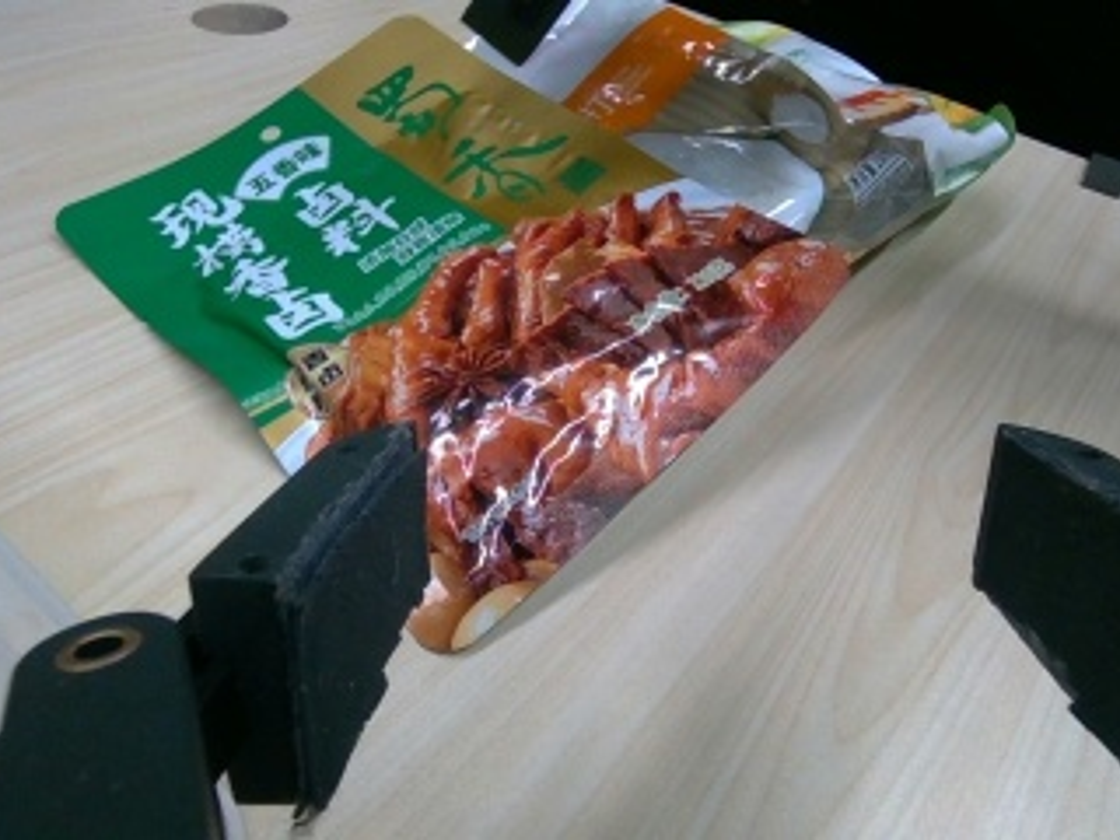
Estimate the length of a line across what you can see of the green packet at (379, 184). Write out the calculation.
True size ≈ 15.8 cm
Opposite edges: (171, 344), (513, 82)
Apparent size = √((513 - 171)² + (344 - 82)²) = 431 px
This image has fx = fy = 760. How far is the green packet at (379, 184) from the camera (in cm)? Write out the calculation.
Depth = focal length · true size / apparent size = 760 · 15.8 / 431 = 27.9 cm
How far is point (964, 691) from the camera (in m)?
0.190
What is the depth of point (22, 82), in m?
0.342
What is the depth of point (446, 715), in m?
0.170
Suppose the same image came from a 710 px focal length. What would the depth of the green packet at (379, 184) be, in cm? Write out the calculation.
Depth = focal length · true size / apparent size = 710 · 15.8 / 431 = 26.0 cm
